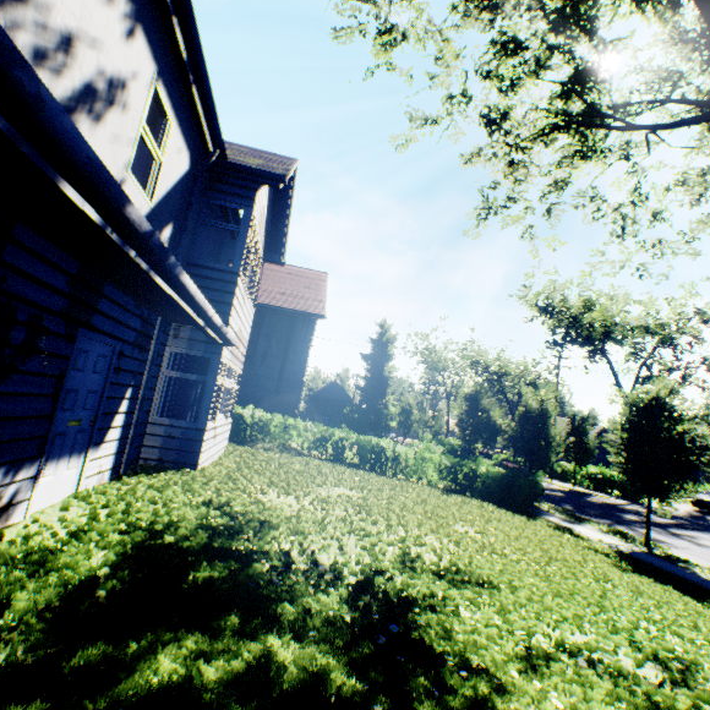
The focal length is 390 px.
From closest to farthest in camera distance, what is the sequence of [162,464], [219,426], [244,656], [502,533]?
[244,656] → [162,464] → [219,426] → [502,533]

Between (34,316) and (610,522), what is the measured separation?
23989mm

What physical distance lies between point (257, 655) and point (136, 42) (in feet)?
22.3

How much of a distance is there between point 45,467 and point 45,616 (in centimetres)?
259

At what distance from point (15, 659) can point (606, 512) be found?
27.2m

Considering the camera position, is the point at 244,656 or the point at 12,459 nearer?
the point at 244,656

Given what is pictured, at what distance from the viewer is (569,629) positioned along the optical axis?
5.05 meters

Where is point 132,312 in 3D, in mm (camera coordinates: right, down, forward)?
(-3600, -694, 6369)

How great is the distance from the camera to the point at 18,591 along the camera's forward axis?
2860 millimetres

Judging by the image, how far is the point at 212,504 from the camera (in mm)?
5930

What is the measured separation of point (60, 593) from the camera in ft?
10.3

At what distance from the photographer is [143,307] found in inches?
267

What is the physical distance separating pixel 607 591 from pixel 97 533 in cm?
875

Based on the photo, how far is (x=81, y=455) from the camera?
5.66m

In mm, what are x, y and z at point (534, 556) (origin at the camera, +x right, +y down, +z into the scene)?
(3963, 4436, 8711)

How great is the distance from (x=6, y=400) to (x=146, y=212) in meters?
3.52

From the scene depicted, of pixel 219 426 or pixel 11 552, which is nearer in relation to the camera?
pixel 11 552

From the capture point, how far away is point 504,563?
7.45 metres

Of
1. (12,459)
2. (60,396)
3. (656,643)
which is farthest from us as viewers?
(656,643)

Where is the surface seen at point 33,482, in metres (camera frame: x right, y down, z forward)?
(-3.71, 1.47, 4.59)

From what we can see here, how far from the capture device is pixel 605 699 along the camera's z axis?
135 inches

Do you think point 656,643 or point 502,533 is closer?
point 656,643

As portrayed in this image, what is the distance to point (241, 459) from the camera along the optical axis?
11273 millimetres
